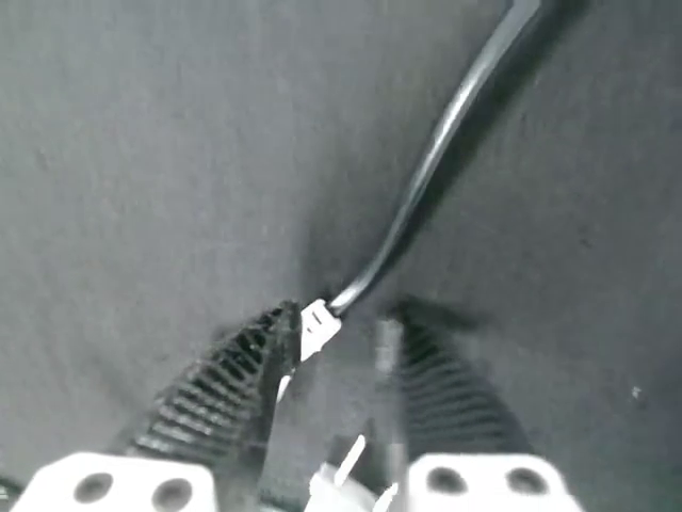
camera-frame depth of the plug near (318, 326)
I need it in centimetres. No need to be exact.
~12 centimeters
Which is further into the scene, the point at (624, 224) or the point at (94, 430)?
the point at (94, 430)
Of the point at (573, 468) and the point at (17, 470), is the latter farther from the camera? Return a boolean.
true
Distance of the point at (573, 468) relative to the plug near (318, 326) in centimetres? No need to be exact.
~7 centimeters
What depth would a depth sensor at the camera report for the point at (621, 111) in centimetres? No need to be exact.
~9 centimeters
